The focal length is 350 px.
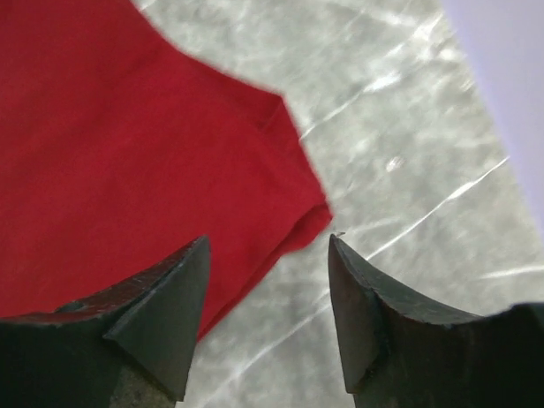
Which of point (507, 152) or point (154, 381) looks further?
point (507, 152)

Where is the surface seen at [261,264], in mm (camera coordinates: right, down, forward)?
(-6, 38, 217)

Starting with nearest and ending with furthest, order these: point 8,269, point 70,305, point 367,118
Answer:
1. point 70,305
2. point 8,269
3. point 367,118

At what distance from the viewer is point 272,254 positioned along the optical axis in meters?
0.219

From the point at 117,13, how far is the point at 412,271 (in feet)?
0.849

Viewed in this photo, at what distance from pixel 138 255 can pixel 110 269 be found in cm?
1.7

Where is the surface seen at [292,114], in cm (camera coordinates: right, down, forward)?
(1.4, -6.2, 23.9)

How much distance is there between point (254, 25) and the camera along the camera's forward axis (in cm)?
23.8

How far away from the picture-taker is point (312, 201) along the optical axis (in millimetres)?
220

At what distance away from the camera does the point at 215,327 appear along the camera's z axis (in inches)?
8.82

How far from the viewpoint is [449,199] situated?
25.5 centimetres

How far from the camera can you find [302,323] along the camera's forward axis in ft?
0.765

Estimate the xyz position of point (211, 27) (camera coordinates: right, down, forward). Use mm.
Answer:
(-41, -119, 233)

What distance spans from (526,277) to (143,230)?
283 millimetres

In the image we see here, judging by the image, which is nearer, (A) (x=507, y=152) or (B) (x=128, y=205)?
(B) (x=128, y=205)

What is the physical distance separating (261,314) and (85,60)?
191mm

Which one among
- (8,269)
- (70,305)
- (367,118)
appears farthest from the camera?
(367,118)

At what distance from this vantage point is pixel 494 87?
25.7 cm

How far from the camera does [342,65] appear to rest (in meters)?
0.247

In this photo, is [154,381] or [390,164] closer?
[154,381]

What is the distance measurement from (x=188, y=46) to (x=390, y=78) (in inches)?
5.71

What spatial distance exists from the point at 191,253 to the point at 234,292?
0.336ft

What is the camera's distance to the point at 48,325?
0.047 m
